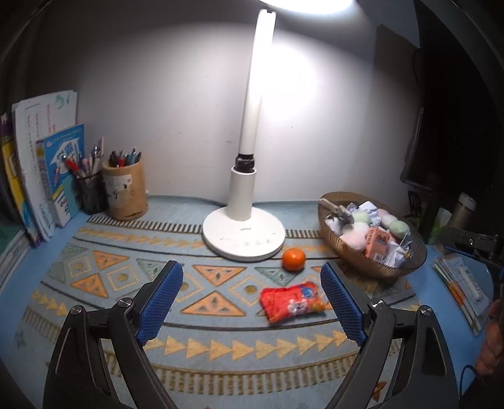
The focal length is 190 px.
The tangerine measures 4.1 centimetres across.
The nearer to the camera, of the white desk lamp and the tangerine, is the tangerine.
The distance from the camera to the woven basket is 25.3 centimetres.
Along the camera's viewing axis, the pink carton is 27.1 centimetres out.
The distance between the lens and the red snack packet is 23.2 centimetres.
